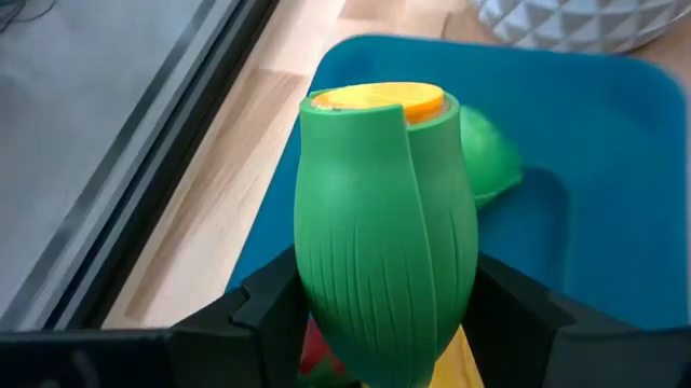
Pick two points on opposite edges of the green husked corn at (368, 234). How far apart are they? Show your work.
Physical size: about 4.1 cm
Edge pixels: (294, 234), (477, 234)
Apparent size = 477 - 294 = 183 px
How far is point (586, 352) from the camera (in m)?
0.053
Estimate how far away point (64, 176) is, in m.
1.444
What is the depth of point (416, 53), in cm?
14.4
